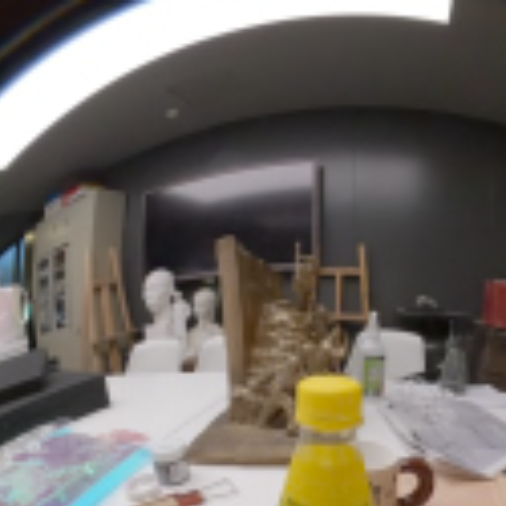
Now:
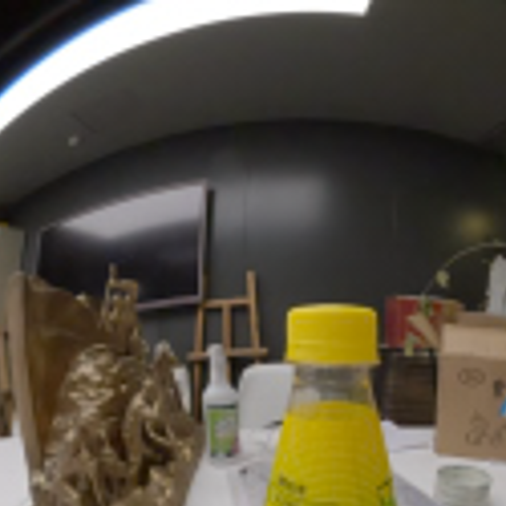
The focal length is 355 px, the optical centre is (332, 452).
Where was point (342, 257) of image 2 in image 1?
[444, 238]
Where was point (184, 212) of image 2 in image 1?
[294, 186]
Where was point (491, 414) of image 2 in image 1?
out of view
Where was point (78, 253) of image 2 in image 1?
[189, 215]
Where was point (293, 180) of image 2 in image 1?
[397, 164]
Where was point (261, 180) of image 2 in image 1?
[367, 161]
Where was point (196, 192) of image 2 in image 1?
[306, 168]
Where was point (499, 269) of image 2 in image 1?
out of view
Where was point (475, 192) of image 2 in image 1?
out of view
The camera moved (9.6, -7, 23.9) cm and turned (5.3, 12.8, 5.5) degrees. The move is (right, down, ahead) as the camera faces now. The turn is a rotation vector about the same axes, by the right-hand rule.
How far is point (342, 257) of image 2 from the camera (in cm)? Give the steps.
Same point in image 1: (444, 238)
Lens distortion: too large to triangulate
Depth ≈ 208.2 cm
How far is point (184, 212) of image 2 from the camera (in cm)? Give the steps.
Same point in image 1: (294, 186)
Lens distortion: too large to triangulate
Depth ≈ 176.1 cm
